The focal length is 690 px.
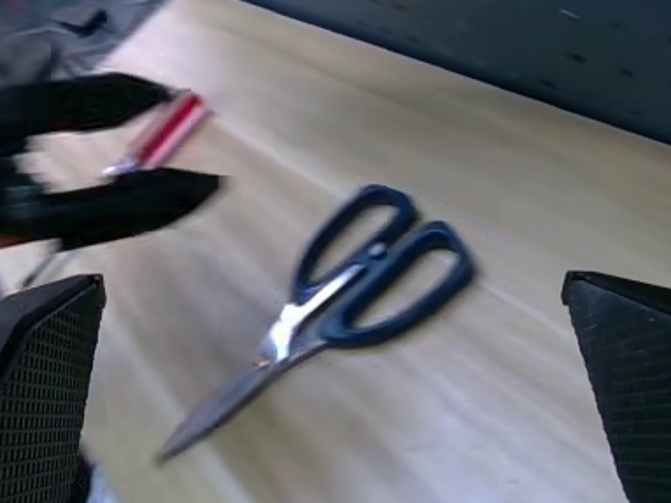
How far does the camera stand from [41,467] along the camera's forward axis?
0.076 metres

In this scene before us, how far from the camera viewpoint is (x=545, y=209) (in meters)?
0.322

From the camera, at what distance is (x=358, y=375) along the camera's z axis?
314 mm

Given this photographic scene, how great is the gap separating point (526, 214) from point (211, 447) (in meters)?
0.182

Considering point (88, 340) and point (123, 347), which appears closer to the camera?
point (88, 340)

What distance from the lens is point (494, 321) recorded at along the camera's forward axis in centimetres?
30.1

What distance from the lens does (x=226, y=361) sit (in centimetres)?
35.1

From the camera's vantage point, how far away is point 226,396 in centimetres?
33.2

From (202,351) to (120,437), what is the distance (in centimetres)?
6.1

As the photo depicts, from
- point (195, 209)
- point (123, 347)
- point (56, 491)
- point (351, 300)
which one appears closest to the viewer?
point (56, 491)

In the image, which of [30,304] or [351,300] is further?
[351,300]

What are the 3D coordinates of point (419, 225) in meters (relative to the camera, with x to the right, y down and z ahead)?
(0.041, -0.013, 0.348)

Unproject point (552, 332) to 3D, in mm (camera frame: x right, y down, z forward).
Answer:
(86, 32, 287)

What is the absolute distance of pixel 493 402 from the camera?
0.920 feet

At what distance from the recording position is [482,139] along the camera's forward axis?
362 mm

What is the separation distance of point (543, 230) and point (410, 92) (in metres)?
0.133

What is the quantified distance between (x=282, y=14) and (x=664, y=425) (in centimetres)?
49.7

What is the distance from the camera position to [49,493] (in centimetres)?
7.8

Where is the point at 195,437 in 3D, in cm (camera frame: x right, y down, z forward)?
(-6.7, 8.9, 32.8)

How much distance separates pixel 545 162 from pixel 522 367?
0.348ft

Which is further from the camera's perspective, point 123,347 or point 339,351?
point 123,347

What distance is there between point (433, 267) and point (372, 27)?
0.188 meters

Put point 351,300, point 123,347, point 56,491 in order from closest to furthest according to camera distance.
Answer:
point 56,491
point 351,300
point 123,347
